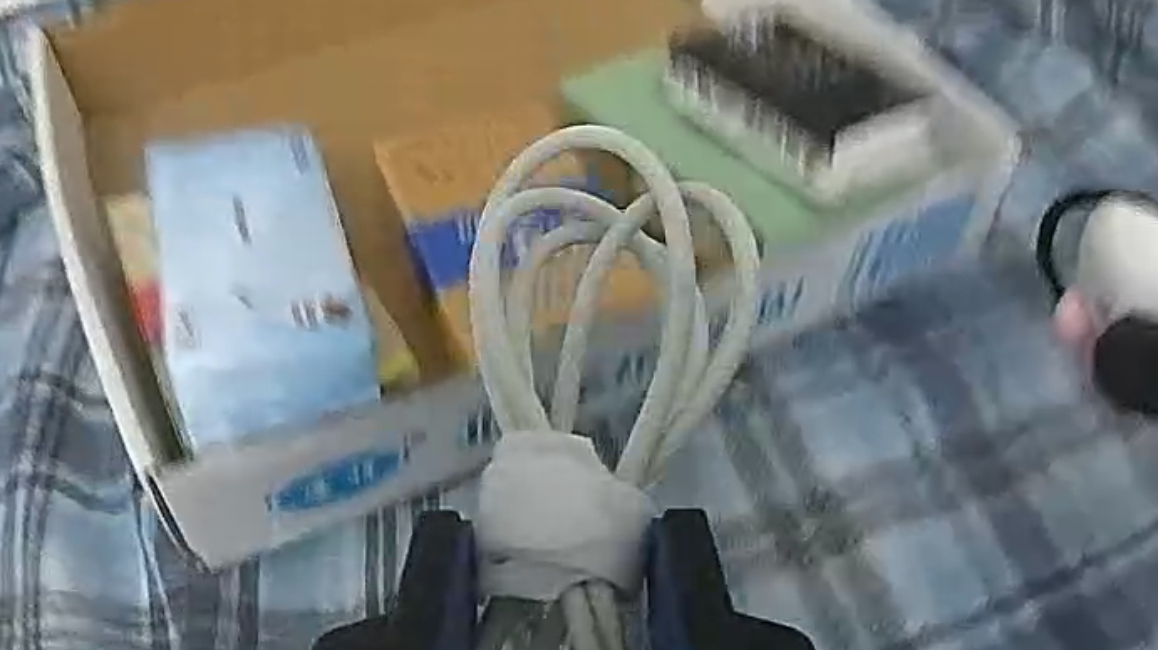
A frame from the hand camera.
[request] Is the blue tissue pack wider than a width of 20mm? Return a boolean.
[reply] True
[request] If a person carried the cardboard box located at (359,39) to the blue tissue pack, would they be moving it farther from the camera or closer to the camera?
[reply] Closer
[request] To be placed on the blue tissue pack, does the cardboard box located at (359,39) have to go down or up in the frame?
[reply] Down
